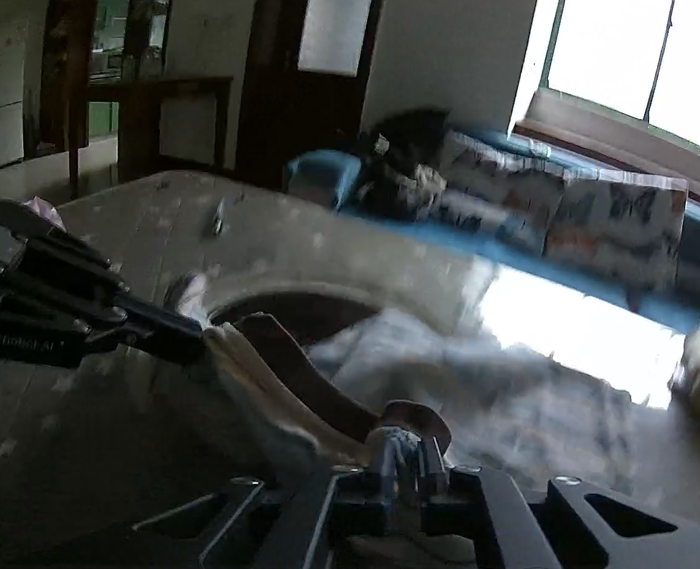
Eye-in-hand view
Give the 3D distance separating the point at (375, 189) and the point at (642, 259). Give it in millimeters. Roughly 1138 millimeters in a straight line.
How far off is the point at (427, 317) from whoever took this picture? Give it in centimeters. The camera is 52 centimeters from the point at (427, 317).
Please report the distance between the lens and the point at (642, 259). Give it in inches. The camera is 63 inches from the point at (642, 259).
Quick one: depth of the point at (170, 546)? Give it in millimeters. 61 millimeters, roughly.
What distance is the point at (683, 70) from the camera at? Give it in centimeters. The depth is 197 centimeters.
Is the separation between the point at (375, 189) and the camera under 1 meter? no
